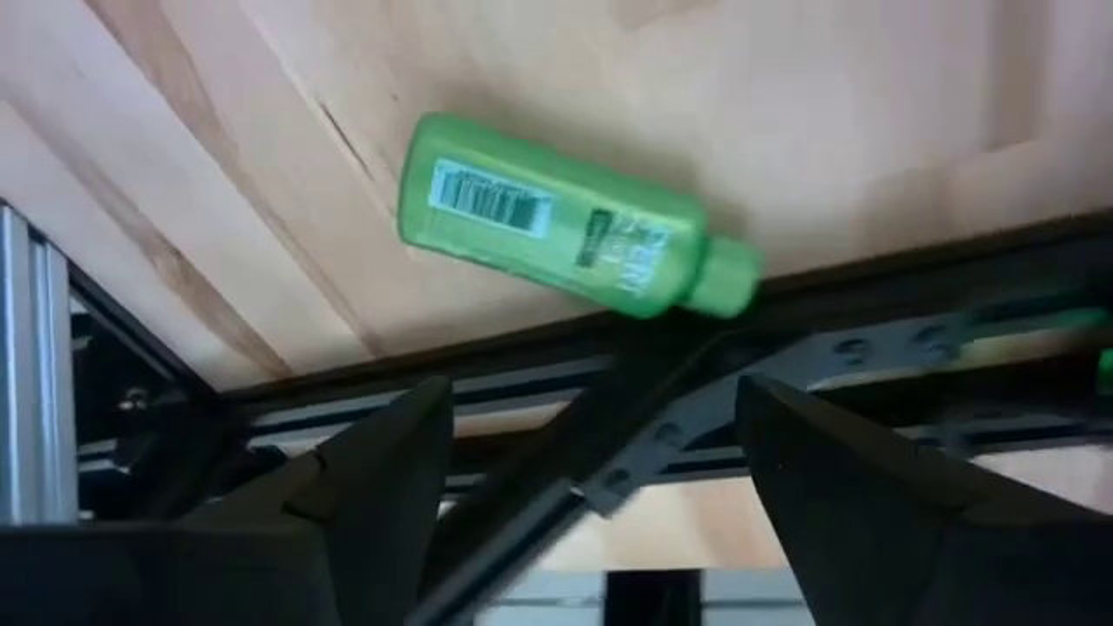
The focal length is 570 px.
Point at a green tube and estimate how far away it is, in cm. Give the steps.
Location: (566, 218)
Edge pixels: (401, 170), (757, 285)
Apparent span = √((757 - 401)² + (285 - 170)²) = 374 px
True span ≈ 10.1 cm
Distance from the camera = focal length · true span / apparent span = 570 · 10.1 / 374 = 15.4 cm
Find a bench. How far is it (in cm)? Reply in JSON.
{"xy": [835, 105], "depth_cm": 14.1}
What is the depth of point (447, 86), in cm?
15.5
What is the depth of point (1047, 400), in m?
0.166
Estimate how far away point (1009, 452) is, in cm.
18.2
